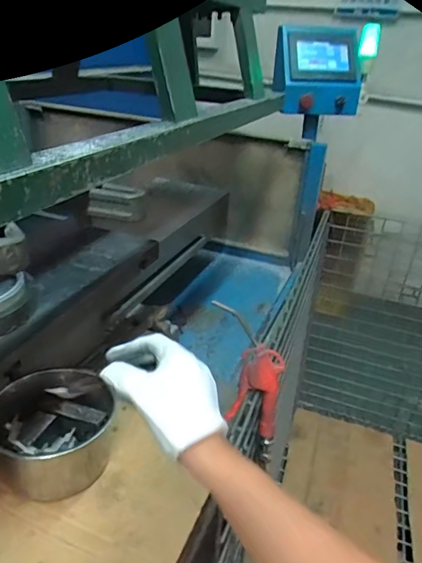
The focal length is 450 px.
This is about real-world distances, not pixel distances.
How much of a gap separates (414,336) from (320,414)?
1.452 feet

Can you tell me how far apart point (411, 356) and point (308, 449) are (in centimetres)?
46.2

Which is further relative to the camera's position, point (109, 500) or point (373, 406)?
point (373, 406)

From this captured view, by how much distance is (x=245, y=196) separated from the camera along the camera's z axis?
4.450 feet

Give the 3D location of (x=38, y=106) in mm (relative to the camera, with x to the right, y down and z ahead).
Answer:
(-573, -581, 1485)

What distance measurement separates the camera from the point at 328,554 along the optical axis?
341mm

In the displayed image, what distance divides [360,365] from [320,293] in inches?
12.64

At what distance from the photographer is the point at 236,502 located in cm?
36.1

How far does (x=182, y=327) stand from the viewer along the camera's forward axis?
1124 millimetres

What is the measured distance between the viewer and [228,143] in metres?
1.326

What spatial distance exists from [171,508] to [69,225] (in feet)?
1.653

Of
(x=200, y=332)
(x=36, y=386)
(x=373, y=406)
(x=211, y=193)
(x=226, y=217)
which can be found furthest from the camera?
(x=373, y=406)

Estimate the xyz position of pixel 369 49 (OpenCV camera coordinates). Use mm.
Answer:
(420, -615, 1188)

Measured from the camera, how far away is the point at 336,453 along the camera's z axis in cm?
147.5

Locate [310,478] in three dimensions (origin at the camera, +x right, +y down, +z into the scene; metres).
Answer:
(0.312, 0.617, 1.407)

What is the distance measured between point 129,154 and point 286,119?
0.862 metres

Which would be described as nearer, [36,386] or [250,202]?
[36,386]

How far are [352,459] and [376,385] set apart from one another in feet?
0.871

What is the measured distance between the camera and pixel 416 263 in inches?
53.82

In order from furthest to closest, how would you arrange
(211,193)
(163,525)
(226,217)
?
(226,217)
(211,193)
(163,525)

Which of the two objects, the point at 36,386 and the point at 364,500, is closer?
the point at 36,386

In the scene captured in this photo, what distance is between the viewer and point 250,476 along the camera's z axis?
36.1 centimetres

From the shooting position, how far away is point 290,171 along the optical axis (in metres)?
1.244
